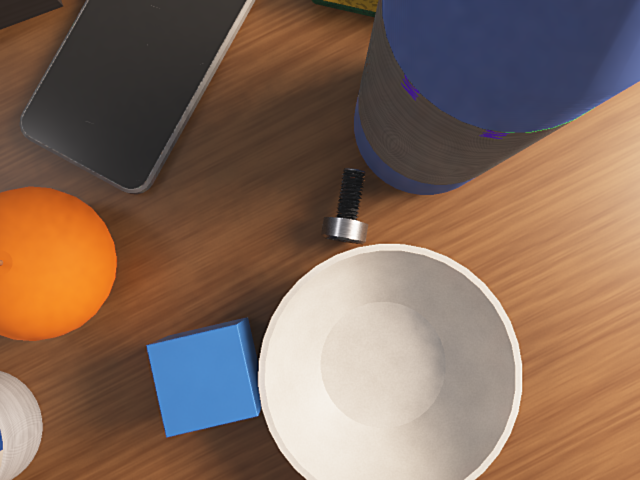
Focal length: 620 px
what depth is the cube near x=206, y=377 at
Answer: Approximately 28.1 cm
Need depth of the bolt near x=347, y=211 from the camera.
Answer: Approximately 31.0 cm
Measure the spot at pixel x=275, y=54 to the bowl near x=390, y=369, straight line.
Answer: Approximately 17.5 cm
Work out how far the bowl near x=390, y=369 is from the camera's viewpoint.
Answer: Approximately 31.9 cm
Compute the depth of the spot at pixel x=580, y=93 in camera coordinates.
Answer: Approximately 14.0 cm
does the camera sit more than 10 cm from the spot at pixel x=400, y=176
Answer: Yes
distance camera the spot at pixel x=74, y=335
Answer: Approximately 32.3 cm
